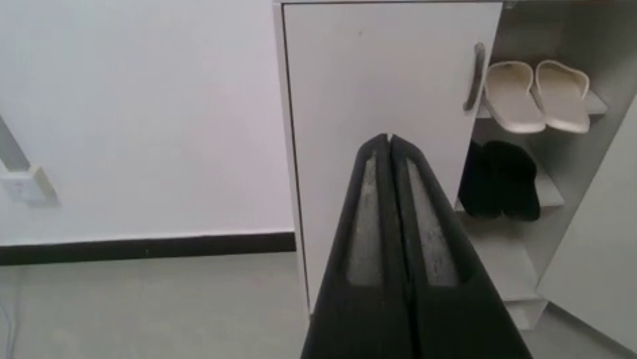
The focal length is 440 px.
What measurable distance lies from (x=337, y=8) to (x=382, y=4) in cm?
4.3

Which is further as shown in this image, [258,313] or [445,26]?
[258,313]

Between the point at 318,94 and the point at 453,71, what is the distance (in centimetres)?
14.9

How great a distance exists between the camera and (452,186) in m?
0.585

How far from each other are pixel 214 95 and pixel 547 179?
601mm

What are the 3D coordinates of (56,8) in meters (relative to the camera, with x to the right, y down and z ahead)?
(-0.378, -0.247, 0.661)

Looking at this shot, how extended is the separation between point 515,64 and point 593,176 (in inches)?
7.90

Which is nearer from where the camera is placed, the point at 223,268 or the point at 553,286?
the point at 553,286

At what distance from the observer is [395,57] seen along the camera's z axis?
452mm

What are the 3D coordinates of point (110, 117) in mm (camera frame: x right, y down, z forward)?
(-358, -108, 791)

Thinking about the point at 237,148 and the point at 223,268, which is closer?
the point at 237,148

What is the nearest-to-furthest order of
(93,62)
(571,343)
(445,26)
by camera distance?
(445,26)
(93,62)
(571,343)

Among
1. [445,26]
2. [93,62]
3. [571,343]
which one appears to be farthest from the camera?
[571,343]

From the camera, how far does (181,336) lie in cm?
92.2

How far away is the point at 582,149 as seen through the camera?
65.5 cm

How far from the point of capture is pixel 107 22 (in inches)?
26.62

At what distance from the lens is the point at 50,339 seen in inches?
36.82

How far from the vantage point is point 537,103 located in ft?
1.927

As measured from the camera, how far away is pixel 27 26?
2.229 ft

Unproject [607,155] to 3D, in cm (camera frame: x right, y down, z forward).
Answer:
(39.8, -3.3, 57.5)

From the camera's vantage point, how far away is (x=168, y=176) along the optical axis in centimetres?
89.0

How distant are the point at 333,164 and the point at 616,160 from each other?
0.388m

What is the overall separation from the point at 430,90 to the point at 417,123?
47mm
